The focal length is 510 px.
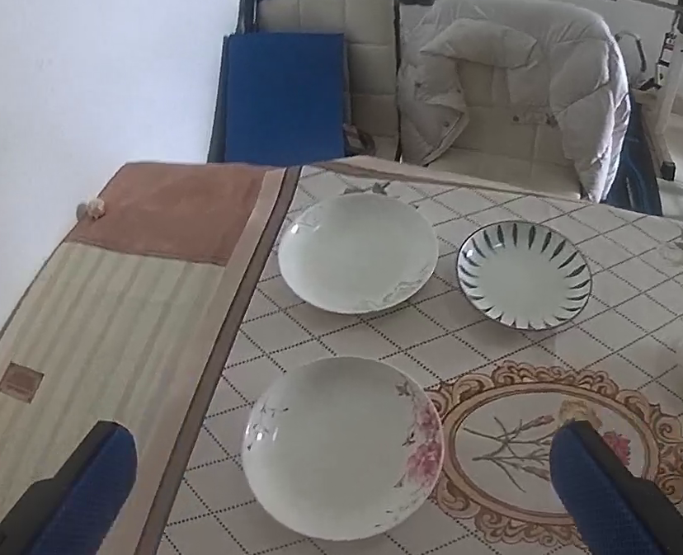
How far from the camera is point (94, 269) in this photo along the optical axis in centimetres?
71.2

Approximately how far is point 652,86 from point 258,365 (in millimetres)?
2258

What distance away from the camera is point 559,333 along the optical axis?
0.579m

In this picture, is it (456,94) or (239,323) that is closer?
(239,323)

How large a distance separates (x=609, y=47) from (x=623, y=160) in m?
0.799

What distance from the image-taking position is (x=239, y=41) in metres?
1.141

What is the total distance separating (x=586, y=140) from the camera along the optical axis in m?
1.087

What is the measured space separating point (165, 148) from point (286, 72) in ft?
1.205

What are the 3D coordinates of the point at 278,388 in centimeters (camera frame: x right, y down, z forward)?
(-6.9, 12.1, 54.3)

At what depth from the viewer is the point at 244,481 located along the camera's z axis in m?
0.498

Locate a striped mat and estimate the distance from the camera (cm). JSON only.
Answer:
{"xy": [107, 326], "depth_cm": 64.1}

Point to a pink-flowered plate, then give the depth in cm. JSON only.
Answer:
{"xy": [342, 448], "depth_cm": 51.1}

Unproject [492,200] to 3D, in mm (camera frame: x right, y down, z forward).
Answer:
(228, -116, 733)

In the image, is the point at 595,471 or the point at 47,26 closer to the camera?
the point at 595,471

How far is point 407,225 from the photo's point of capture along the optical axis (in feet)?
2.330

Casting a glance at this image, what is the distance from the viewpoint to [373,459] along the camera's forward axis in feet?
1.641

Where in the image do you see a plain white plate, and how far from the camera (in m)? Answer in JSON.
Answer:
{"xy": [356, 252], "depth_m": 0.691}

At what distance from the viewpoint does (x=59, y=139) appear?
70.6 centimetres

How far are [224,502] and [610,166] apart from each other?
1216 mm

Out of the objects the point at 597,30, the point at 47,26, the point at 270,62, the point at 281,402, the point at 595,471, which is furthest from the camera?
the point at 270,62
